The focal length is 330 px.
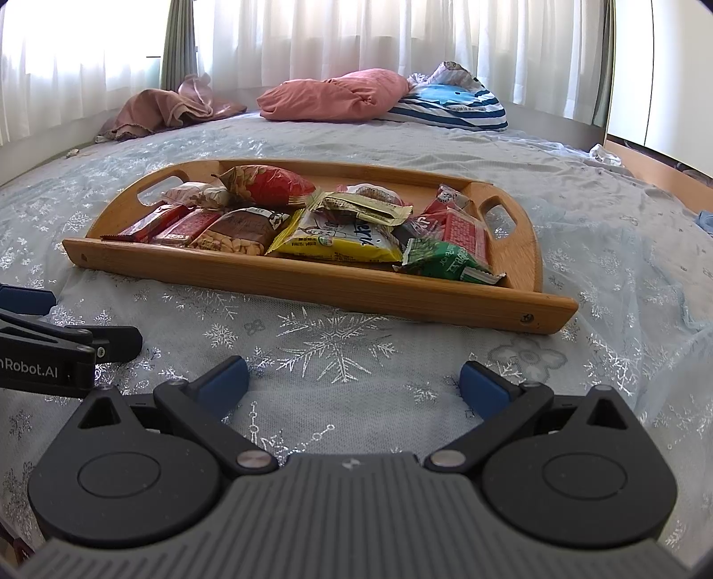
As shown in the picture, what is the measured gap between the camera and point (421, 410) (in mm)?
128

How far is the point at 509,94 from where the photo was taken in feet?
4.31

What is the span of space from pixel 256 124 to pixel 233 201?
87.5cm

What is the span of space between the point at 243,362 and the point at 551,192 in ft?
1.62

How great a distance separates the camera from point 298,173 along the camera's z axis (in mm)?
392

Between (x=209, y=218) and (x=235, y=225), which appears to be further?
(x=209, y=218)

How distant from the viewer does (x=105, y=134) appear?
3.518 ft

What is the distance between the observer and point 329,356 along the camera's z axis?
15.6 cm

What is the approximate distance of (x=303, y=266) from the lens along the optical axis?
0.18m

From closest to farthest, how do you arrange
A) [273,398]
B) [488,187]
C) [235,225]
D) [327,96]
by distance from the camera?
[273,398] → [235,225] → [488,187] → [327,96]

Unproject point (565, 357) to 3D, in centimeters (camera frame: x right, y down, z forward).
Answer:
(11.9, 4.1, 15.5)

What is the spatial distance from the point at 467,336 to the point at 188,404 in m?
0.14

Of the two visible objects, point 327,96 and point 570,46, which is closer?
point 327,96

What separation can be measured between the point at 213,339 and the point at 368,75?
1.27m

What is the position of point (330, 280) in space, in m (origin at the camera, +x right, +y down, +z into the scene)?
(-0.011, -0.002, 0.175)

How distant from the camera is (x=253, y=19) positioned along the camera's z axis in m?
1.31

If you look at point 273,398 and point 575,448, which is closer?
point 575,448

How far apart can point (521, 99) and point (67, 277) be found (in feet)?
5.85

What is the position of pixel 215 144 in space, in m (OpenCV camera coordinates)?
(-0.297, -0.304, 0.635)

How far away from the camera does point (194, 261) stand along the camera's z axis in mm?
184

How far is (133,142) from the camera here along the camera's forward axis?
876 millimetres

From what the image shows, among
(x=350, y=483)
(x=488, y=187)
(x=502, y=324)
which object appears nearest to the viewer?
(x=350, y=483)

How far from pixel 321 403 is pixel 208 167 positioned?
36.0cm
